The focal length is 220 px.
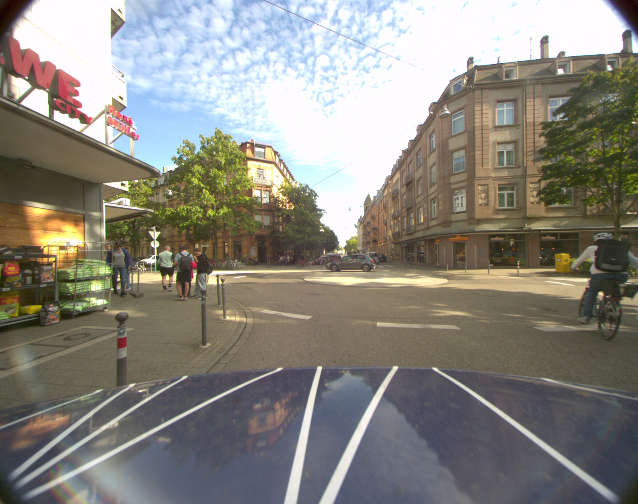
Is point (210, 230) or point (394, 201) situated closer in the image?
point (210, 230)

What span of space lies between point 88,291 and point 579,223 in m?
29.6

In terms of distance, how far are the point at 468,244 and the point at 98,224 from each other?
23.1 meters

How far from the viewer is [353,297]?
25.9ft

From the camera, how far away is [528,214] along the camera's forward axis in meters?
18.4

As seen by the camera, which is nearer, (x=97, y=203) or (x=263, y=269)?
(x=97, y=203)

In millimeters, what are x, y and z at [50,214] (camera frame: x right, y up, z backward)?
(-6202, 906, -5154)

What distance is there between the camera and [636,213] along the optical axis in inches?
692

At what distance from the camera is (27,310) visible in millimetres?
4765

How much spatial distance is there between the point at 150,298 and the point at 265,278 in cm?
720

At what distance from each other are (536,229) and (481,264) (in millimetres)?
5153

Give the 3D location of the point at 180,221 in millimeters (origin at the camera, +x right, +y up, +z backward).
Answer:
(-16974, 4010, -27199)

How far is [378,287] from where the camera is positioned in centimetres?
979

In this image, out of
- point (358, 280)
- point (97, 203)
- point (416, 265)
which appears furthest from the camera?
point (416, 265)

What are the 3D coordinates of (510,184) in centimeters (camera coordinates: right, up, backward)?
(1590, 586, -1871)

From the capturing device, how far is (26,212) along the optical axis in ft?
15.6

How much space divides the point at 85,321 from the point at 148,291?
15.7 ft

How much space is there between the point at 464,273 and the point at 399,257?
2171 cm

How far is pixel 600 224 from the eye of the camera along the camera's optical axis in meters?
17.9

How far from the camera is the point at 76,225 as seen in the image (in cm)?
568

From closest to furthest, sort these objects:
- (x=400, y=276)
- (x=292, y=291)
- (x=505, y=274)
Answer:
(x=292, y=291) < (x=400, y=276) < (x=505, y=274)

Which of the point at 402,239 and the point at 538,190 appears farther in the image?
the point at 402,239

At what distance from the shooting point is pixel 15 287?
4.26 meters
